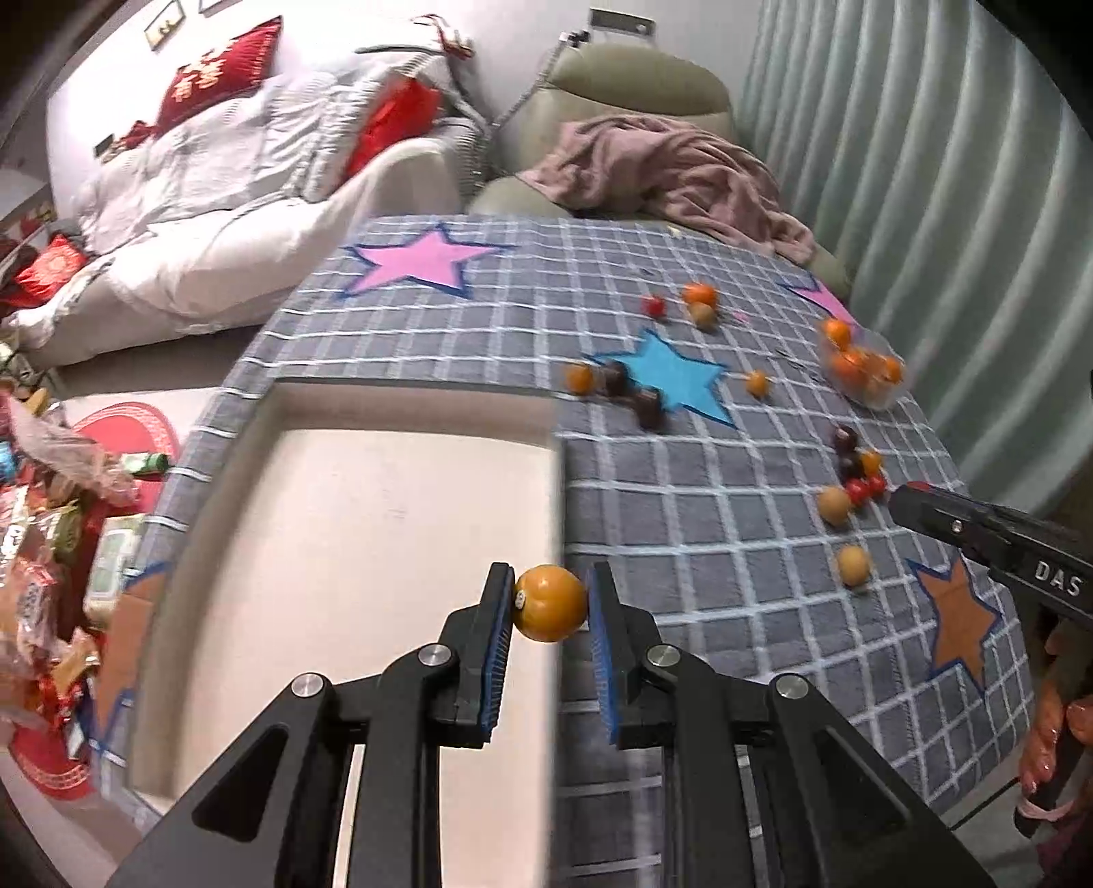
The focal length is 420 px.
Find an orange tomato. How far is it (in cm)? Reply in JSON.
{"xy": [549, 603], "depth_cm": 10.7}
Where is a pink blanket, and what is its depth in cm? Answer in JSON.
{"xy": [670, 171], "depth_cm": 80.7}
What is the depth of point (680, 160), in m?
0.79
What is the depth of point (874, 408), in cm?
34.9
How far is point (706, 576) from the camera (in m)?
0.23
